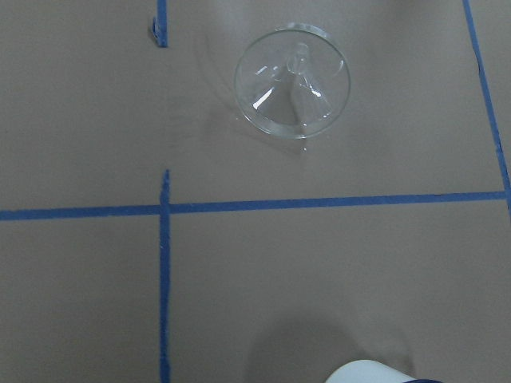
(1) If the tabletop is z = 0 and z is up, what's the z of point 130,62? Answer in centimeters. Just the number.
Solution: 0.0
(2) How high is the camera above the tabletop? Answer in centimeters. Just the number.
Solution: 36.5
